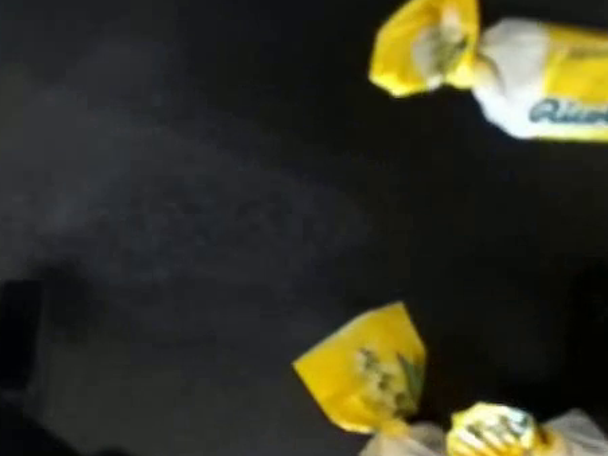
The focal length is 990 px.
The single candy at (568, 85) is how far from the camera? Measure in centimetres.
about 14.3 centimetres
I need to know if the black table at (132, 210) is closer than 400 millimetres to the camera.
yes
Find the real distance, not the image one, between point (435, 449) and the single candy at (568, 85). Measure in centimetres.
about 5.9 centimetres
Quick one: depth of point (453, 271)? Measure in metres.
about 0.165 metres
